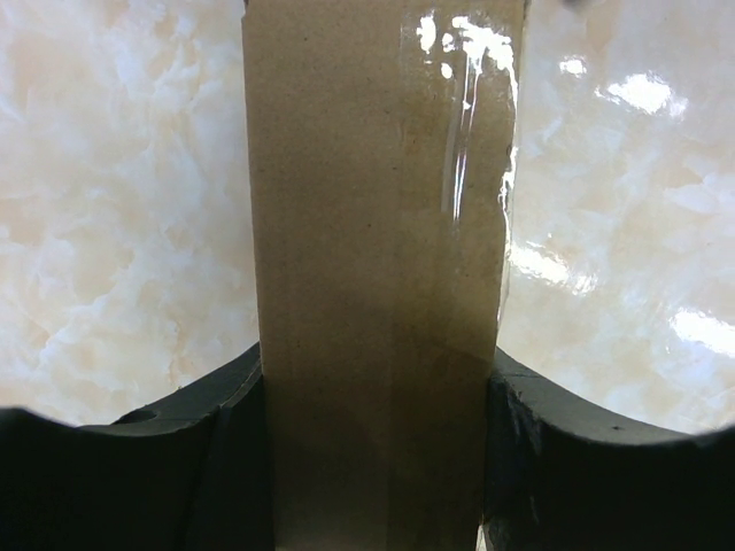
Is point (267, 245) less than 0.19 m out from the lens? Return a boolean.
true
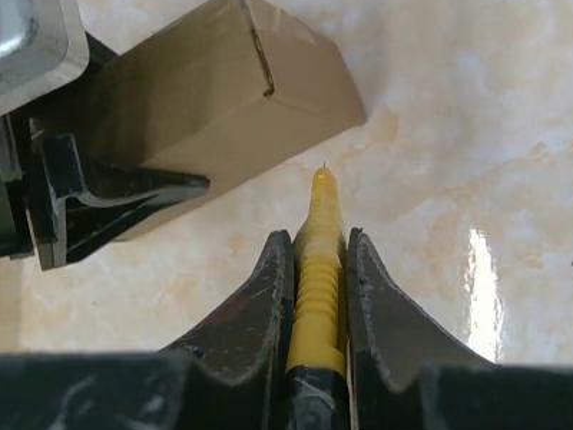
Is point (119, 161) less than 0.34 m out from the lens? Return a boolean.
true
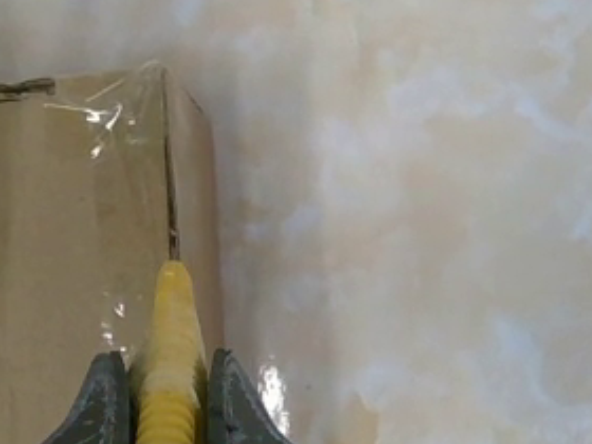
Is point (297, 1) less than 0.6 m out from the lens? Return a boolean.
true
